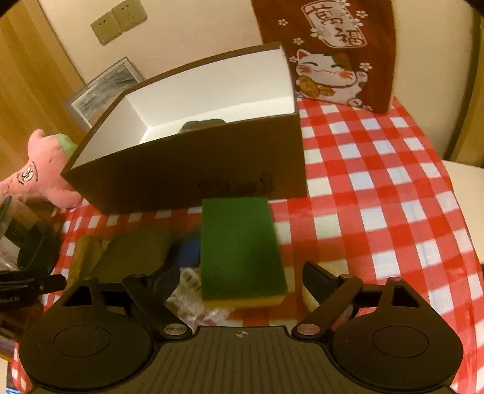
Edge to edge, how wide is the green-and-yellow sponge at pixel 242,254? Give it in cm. I'd say 7.0 cm.
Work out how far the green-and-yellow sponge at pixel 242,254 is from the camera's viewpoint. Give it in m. Maybe 0.193 m.
